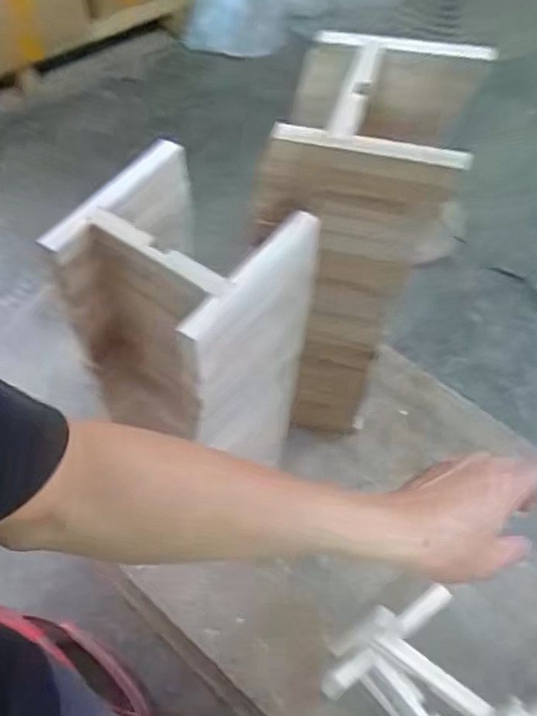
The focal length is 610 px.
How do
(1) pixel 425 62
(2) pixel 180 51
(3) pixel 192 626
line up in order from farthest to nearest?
(2) pixel 180 51, (3) pixel 192 626, (1) pixel 425 62

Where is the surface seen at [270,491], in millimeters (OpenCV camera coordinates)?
(1, 92, 402)

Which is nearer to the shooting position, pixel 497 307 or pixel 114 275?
pixel 114 275

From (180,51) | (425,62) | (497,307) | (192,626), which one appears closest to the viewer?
(425,62)

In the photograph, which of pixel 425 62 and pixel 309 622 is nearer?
pixel 425 62

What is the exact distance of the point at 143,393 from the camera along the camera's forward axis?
0.651 metres

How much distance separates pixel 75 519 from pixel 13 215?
1666 millimetres

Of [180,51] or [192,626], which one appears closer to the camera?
[192,626]

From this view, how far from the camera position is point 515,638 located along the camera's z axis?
683 mm

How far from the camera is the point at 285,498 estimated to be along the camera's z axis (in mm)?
400

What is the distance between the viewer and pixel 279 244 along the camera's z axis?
47.2cm

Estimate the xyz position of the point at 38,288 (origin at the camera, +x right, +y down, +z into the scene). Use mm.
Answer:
(-631, -179, 1678)

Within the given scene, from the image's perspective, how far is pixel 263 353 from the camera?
545 mm

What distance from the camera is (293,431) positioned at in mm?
838

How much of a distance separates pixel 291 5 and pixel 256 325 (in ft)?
8.212

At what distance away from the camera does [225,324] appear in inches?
17.66

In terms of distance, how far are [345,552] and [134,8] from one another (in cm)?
224.0

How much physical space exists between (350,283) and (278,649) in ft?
1.346

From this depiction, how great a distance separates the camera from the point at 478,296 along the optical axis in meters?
1.535

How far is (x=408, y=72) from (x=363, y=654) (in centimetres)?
54.2

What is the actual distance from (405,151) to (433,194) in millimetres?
45

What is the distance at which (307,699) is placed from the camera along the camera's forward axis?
0.627m

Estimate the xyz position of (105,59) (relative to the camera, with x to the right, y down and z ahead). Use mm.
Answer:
(-560, -984, 2219)
